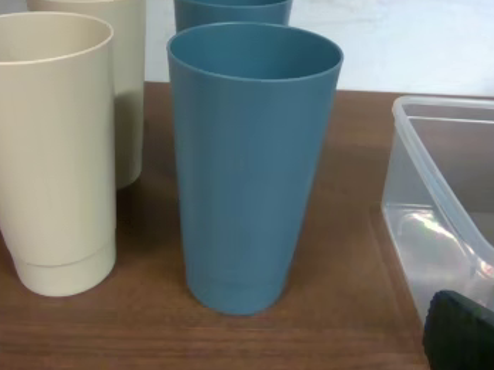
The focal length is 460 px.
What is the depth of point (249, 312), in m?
0.298
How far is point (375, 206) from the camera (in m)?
0.403
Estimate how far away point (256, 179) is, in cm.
23.1
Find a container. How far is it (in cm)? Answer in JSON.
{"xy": [479, 149], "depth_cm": 36.4}
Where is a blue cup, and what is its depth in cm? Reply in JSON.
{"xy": [273, 55], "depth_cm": 27.6}
